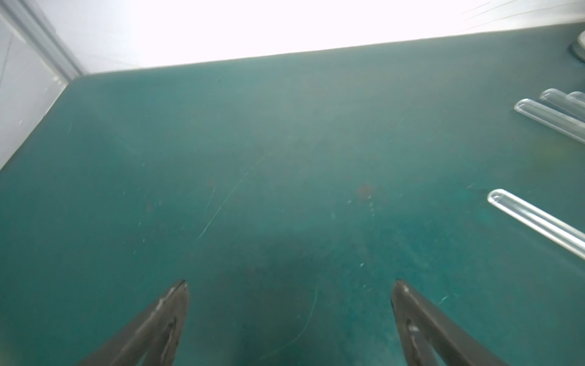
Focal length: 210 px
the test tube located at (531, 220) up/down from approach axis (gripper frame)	2.9cm down.
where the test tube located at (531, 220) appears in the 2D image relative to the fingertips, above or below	Above.
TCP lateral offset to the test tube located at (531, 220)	22.0cm right.
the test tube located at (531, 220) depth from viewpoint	18.6cm.
